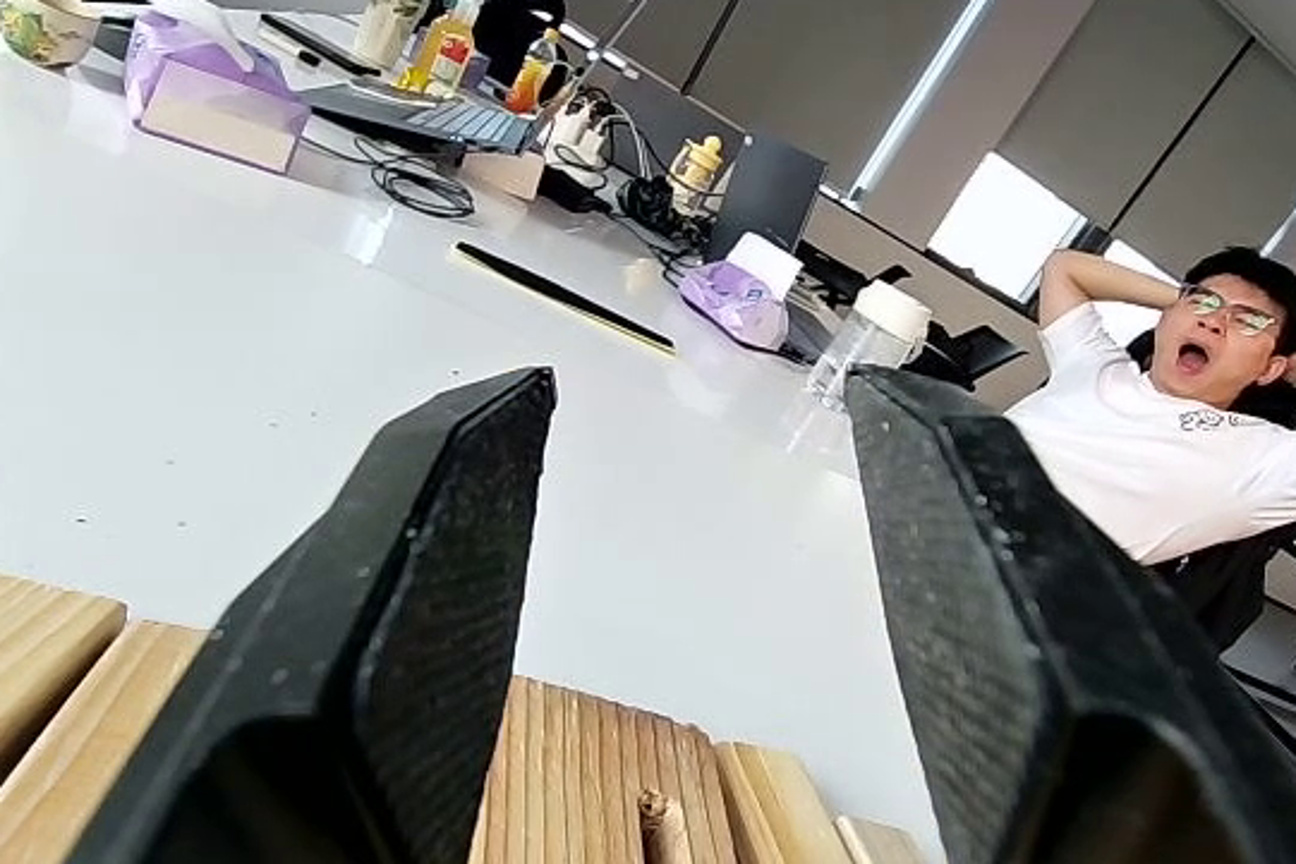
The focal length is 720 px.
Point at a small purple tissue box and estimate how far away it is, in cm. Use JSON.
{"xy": [190, 94], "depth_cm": 49.9}
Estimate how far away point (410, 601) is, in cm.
6.0
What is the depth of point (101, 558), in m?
0.213
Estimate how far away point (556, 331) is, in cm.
57.7
